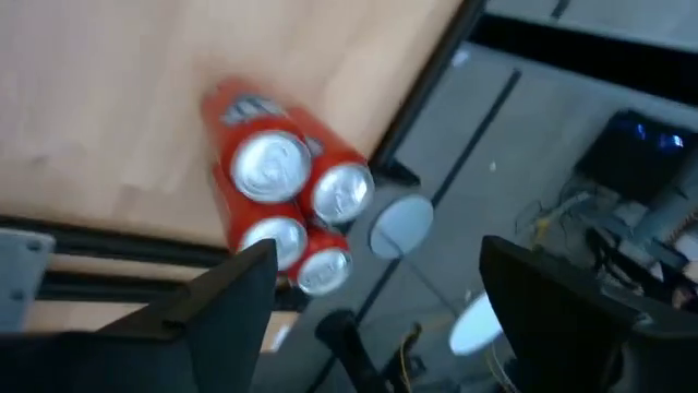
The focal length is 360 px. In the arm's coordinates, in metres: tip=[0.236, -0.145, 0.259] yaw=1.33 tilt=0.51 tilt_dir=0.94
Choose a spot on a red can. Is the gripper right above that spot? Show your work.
Red can: pixel (260, 147)
Spot straight below the gripper: (213, 73)
Gap right in the picture ≈ 0.006 m
Gap up in the picture ≈ -0.027 m
Picture right, in the arm's axes = (cos(yaw), sin(yaw)) = (cos(1.33), sin(1.33)) = (0.238, 0.971)
Picture up, in the arm's axes = (-sin(yaw), cos(yaw)) = (-0.971, 0.238)
Move = gap right · picture right + gap up · picture up = 0.006 · (0.238, 0.971) + (-0.027) · (-0.971, 0.238) = (0.028, -0.001) m
New position = tip + move = (0.236, -0.145) + (0.028, -0.001) = (0.264, -0.146) m
Length of the move = √(0.028² + (-0.001)²) = 0.028 m
Lined up (within 0.02 m)? 0.028 ≥ 0.02, so no
